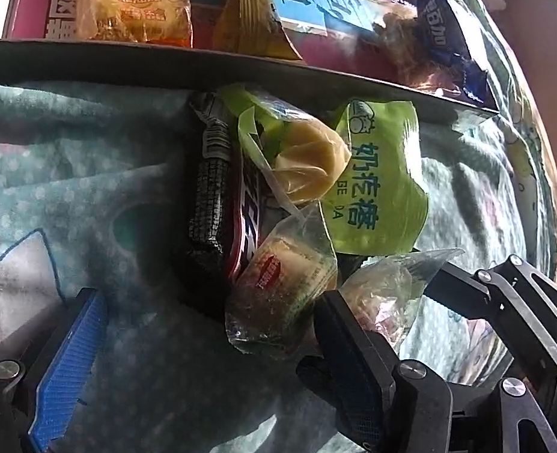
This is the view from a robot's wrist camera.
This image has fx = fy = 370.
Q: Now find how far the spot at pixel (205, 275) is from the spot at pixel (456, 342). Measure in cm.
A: 17.5 cm
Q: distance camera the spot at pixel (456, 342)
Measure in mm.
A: 209 mm
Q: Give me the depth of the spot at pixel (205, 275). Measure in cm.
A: 11.8 cm
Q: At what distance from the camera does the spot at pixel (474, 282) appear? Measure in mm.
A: 150 mm
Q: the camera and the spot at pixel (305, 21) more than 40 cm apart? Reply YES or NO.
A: NO
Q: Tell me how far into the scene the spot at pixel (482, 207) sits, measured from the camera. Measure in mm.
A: 239 mm
